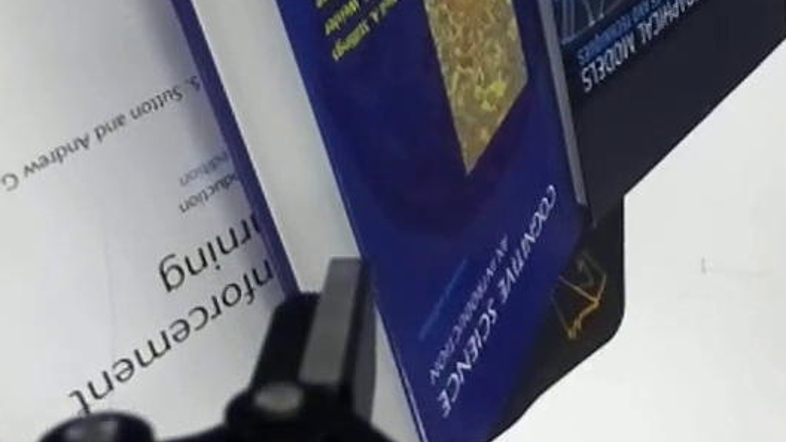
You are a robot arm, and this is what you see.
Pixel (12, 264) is 3.9 cm above the tabletop.
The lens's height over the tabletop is 31.0 cm.
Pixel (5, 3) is 3.9 cm above the tabletop.
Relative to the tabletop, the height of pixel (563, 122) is 4.3 cm.
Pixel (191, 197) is 3.9 cm above the tabletop.
